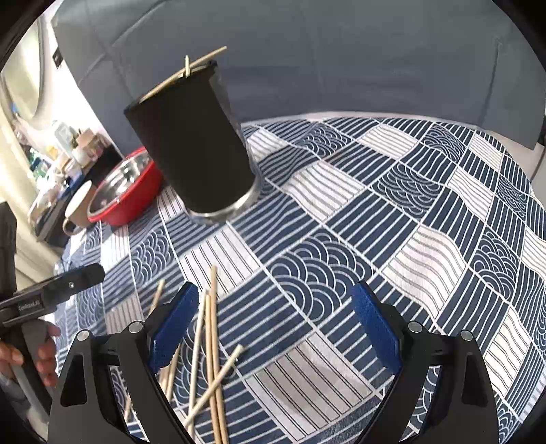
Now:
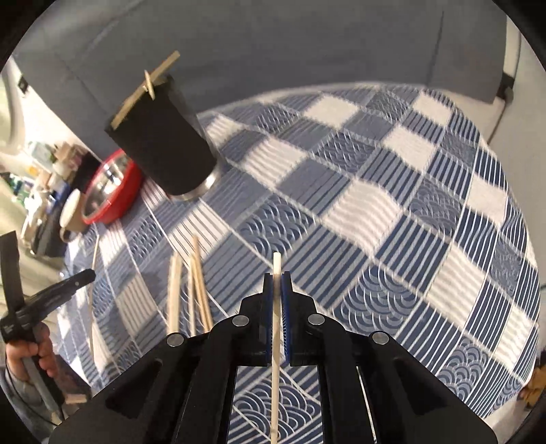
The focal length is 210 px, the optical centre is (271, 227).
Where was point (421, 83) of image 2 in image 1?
[474, 124]
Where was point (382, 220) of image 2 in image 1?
[448, 275]
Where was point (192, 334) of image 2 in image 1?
[191, 388]
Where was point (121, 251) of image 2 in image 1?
[122, 262]
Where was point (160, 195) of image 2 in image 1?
[179, 208]
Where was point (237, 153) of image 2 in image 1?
[280, 174]
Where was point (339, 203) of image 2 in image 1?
[402, 252]
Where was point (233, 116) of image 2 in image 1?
[278, 133]
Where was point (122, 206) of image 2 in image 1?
[132, 210]
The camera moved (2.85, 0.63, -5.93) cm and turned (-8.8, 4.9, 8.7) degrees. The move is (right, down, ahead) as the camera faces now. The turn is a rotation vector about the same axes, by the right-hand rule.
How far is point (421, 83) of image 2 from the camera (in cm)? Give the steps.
Match in image 1: (474, 124)
Lens distortion: too large to triangulate
Estimated depth ≈ 28.0 cm
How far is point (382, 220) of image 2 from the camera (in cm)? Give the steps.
Match in image 1: (448, 275)
Lens distortion: too large to triangulate
Estimated depth ≈ 21.6 cm
